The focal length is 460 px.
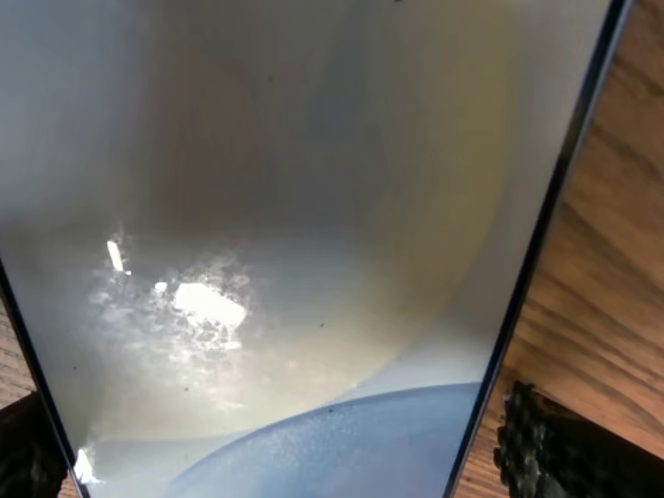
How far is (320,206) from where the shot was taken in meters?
0.064

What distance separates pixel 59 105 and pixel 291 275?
3.8 centimetres

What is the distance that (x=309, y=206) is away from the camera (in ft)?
0.210

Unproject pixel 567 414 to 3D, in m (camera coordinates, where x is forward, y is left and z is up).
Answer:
(0.083, -0.040, -0.029)

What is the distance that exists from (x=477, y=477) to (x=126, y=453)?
0.087 meters

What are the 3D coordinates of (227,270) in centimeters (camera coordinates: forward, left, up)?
(6.7, 1.6, -0.3)

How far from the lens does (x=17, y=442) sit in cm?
7.4

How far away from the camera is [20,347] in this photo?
3.18 inches

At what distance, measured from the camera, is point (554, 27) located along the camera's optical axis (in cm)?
5.8

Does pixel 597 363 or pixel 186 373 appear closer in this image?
pixel 186 373

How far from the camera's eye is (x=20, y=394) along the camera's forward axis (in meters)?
0.088

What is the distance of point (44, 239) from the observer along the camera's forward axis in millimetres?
61

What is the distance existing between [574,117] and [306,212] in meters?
0.039

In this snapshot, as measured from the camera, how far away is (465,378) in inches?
3.40

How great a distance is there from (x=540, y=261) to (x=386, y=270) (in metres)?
0.030

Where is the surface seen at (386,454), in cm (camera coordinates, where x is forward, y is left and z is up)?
(9.3, -1.1, -4.2)

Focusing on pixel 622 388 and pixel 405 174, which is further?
pixel 622 388

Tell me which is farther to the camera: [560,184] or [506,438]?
[506,438]

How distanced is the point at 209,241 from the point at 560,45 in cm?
5.2

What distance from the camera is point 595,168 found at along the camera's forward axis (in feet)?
0.241
